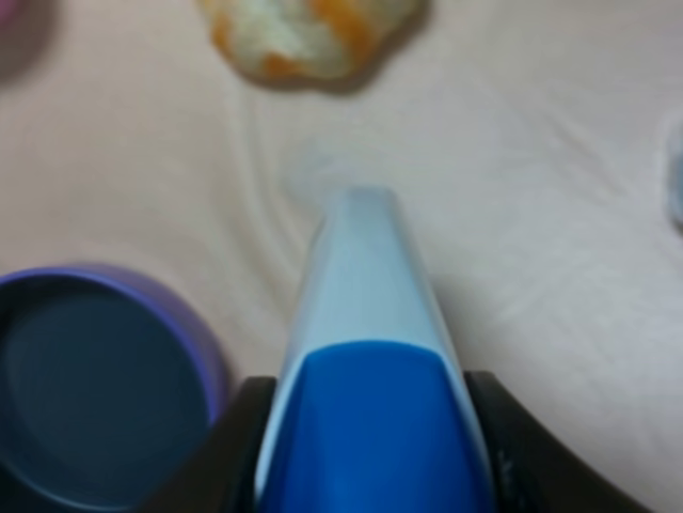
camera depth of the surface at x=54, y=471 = 351 mm
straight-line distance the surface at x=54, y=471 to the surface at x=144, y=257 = 128 mm
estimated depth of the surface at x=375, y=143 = 319 mm
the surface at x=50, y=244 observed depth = 334 mm
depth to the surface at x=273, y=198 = 325 mm
